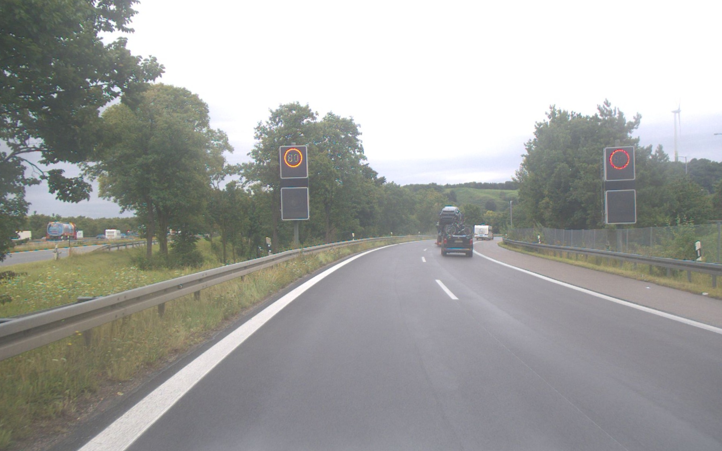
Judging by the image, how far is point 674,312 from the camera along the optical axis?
13015mm

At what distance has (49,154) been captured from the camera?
38.2 feet

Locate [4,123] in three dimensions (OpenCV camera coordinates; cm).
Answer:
(-551, -150, 1013)

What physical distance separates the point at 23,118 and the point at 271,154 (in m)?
27.1

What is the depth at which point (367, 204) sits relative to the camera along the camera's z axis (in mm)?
77793

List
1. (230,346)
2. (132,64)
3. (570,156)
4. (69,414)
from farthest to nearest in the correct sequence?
(570,156) → (132,64) → (230,346) → (69,414)

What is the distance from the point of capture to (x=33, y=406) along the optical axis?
5088 millimetres

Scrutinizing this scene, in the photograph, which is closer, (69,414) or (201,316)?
(69,414)

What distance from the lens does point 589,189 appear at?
45.5 meters

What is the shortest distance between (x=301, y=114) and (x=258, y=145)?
3000 millimetres

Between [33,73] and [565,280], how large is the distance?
1692cm

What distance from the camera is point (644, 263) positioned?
26.0 meters

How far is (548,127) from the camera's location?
176 ft

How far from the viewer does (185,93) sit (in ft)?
164

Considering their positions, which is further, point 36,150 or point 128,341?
point 36,150

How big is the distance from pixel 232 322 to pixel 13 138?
4477 mm

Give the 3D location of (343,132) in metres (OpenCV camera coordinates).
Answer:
(-1.71, -8.88, 65.36)

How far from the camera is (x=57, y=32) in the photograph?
28.8 feet

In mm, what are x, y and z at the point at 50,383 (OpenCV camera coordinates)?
(-2784, 1353, 5858)

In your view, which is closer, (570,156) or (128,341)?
(128,341)

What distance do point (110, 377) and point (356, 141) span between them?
6027 cm

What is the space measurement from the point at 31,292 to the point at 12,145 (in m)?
8.50

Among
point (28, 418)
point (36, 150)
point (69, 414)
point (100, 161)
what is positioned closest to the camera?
point (28, 418)
